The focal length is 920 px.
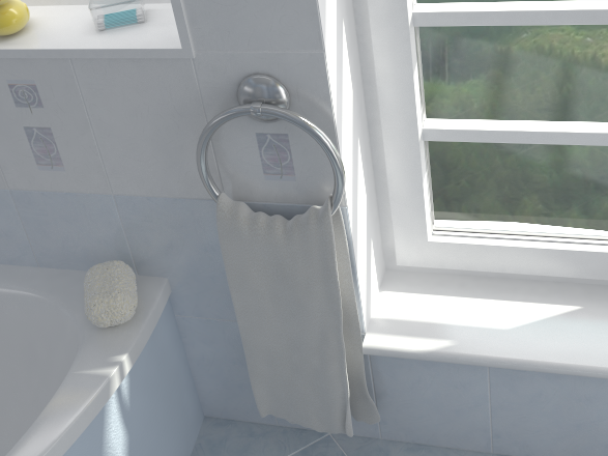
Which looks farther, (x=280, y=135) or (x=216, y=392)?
(x=216, y=392)

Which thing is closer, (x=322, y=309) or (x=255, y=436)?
(x=322, y=309)

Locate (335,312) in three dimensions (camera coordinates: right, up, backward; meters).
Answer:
(0.06, -0.17, -1.83)

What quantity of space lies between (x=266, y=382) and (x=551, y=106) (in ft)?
2.81

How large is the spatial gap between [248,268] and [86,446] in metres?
0.45

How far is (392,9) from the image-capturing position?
168 cm

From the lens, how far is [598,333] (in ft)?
6.12

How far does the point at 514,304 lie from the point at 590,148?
385mm

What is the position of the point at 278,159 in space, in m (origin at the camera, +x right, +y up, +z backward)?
(-0.05, 0.13, -1.73)

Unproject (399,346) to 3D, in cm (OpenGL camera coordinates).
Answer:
(20, -24, -192)

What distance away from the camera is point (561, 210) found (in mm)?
1878

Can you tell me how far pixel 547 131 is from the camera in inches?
69.6

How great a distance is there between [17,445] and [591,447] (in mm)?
1168

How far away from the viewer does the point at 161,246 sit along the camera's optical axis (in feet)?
6.45

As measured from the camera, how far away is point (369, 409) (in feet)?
6.72

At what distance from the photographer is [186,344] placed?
84.4 inches

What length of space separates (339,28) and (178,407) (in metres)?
0.97

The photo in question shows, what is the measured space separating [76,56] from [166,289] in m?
0.56

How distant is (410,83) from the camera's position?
1.77 m

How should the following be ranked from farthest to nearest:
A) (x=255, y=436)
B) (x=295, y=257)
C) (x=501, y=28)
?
(x=255, y=436) > (x=295, y=257) > (x=501, y=28)

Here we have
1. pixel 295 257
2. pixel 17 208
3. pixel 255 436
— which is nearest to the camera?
pixel 295 257

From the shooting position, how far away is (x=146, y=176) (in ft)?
6.09

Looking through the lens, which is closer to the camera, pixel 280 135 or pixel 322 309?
pixel 280 135
